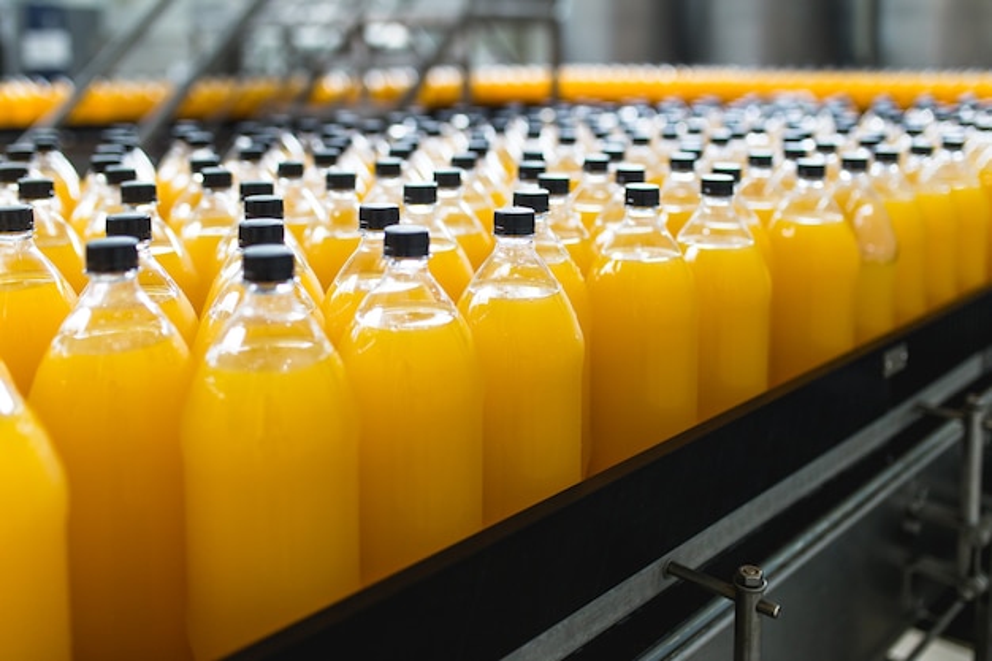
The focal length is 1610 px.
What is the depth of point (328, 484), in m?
0.971
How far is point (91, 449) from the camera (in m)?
0.967
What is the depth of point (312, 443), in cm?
95.4
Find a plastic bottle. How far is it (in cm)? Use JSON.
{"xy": [415, 409], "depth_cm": 102.5}
